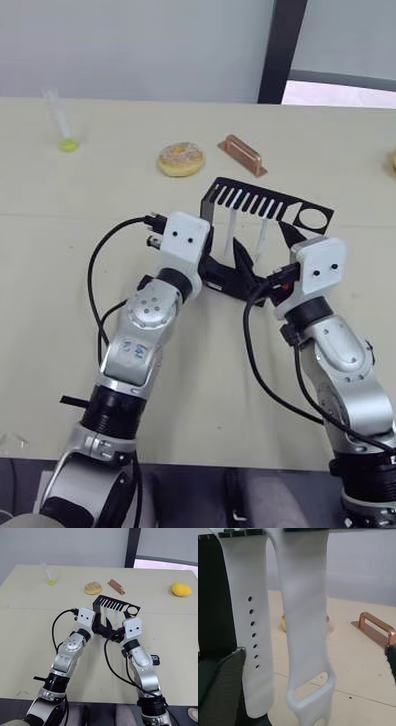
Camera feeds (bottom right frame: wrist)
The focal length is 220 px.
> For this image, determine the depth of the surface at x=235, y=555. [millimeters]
Around 93 millimeters
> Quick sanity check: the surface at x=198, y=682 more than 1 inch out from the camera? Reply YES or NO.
YES
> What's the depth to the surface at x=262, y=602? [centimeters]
Around 10.8 centimeters
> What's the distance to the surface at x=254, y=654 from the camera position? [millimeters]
Around 113 millimeters
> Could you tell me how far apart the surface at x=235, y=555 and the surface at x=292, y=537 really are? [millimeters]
Around 28 millimeters
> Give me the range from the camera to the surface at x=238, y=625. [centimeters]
Around 10.5 centimeters
